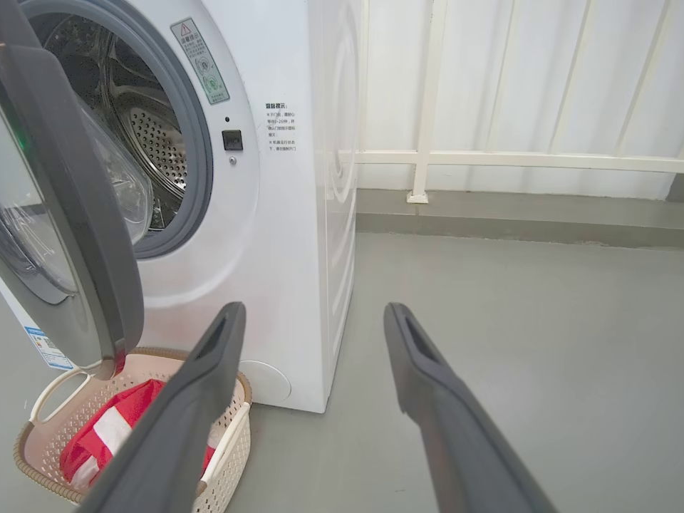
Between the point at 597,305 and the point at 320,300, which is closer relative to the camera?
the point at 320,300

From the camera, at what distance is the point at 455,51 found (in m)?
1.094

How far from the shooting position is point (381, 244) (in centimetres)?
113.8

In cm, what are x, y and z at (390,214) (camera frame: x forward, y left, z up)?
(118.3, -15.7, 13.8)

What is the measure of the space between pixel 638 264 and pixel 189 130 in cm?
120.3

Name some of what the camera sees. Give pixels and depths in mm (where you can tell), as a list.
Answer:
- steel drum (154, 136)
- door (82, 235)
- white railing (559, 162): 1161 mm
- low grey kerb (559, 221): 1183 mm

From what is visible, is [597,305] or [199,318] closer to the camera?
[199,318]

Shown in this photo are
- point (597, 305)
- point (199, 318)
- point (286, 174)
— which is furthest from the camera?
point (597, 305)

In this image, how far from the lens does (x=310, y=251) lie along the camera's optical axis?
422 millimetres

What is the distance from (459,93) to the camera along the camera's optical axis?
115.2 cm

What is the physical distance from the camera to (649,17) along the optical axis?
1001 millimetres

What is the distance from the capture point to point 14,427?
0.559 metres

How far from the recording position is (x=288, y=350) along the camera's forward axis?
20.22 inches

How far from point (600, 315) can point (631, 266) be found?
31.3 cm

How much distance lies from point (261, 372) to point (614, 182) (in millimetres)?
1381

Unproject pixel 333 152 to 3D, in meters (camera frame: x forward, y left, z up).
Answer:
(0.453, 0.012, 0.134)

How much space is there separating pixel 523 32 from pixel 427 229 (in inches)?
24.84

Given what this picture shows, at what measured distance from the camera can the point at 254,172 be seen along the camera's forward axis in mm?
397
